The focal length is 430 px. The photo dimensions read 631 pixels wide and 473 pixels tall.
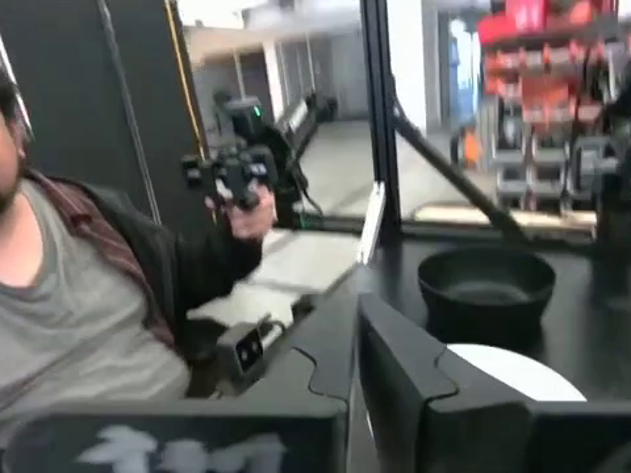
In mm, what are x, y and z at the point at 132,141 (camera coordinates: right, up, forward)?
(-947, 491, 2182)

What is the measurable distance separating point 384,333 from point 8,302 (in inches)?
21.80

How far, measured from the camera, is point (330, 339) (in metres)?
0.08

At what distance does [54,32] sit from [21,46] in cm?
16.8

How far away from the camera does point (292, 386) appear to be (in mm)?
60

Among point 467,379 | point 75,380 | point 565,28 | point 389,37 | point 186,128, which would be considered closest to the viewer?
point 467,379

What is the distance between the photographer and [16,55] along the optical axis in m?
1.72

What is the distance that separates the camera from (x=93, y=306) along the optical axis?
0.55 meters

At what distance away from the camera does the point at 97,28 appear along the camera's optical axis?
6.570ft

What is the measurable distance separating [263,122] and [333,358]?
77.5 cm

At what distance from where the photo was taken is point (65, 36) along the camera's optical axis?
73.80 inches

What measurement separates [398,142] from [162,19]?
210.5cm

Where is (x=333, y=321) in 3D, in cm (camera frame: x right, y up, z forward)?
(0.4, -1.7, 8.7)

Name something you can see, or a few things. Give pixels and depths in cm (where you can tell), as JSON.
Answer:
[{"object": "person", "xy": [34, 302], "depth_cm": 50.4}, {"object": "black bowl", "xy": [487, 289], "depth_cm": 57.6}, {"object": "hand-held controller", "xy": [234, 178]}]

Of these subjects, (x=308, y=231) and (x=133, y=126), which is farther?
(x=133, y=126)

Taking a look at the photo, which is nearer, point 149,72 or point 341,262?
point 341,262

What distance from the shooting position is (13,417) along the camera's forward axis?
46.6cm

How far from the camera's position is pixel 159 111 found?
2.33 meters
